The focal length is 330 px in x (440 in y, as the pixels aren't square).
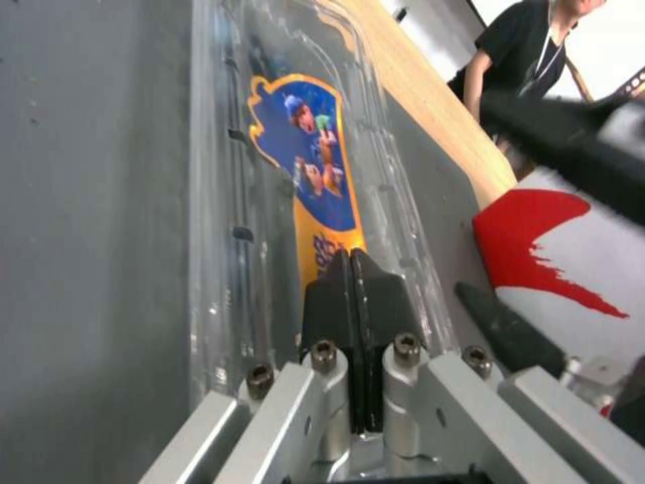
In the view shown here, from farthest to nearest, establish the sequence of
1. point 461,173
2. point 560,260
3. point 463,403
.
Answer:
point 461,173 → point 560,260 → point 463,403

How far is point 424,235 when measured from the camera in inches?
10.50

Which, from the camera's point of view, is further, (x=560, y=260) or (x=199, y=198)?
(x=560, y=260)

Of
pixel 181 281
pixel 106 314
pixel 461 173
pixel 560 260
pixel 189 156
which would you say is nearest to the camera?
pixel 106 314

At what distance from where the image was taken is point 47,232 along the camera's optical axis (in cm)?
9.7

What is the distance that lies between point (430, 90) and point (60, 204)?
506mm

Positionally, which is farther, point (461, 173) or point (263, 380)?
point (461, 173)

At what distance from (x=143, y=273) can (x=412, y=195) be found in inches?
8.94

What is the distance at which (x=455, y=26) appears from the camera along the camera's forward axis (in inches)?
102.60

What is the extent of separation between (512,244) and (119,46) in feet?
1.087

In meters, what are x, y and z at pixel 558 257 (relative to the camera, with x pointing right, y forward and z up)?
(0.204, 0.279, -0.006)

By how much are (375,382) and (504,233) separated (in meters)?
0.283

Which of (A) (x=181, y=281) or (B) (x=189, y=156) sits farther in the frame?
(B) (x=189, y=156)

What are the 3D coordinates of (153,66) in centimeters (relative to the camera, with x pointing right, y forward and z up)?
(-7.8, 15.1, 6.3)

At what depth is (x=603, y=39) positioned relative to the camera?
2.218m

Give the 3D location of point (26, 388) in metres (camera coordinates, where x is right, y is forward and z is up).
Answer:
(-0.073, 0.081, -0.026)

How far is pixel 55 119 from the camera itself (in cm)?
11.2

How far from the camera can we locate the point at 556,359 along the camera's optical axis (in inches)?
6.29

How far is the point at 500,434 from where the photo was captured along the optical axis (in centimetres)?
6.6

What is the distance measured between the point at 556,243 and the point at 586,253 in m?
0.024

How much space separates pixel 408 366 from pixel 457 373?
1.5 centimetres

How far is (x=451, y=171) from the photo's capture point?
0.395 m

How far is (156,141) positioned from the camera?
13.5 cm
